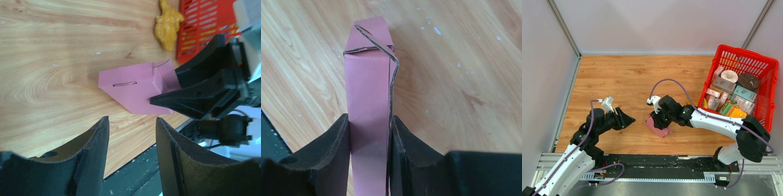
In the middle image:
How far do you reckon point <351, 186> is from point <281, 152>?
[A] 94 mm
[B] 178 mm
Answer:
[A] 94 mm
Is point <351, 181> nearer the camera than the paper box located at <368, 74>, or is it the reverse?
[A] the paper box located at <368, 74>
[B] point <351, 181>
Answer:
[A] the paper box located at <368, 74>
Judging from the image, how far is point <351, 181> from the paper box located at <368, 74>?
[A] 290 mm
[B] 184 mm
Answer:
[B] 184 mm
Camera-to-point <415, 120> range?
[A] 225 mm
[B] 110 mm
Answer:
[A] 225 mm
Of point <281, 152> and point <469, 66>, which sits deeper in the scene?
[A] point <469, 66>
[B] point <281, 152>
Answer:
[B] point <281, 152>
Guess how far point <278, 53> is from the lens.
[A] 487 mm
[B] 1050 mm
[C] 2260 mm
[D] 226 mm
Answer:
[D] 226 mm
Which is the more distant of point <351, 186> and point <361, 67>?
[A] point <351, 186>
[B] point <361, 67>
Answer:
[A] point <351, 186>
